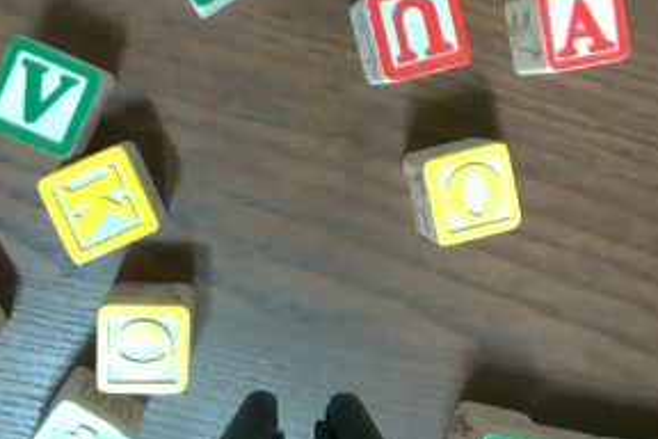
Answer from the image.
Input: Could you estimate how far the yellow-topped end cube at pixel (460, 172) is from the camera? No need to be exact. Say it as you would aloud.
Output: Twenty-five centimetres
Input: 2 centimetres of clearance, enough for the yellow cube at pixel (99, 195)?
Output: No
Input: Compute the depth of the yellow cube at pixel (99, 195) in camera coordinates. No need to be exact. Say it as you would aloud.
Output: Twenty-four centimetres
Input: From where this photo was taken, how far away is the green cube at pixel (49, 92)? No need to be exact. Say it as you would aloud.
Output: Twenty-three centimetres
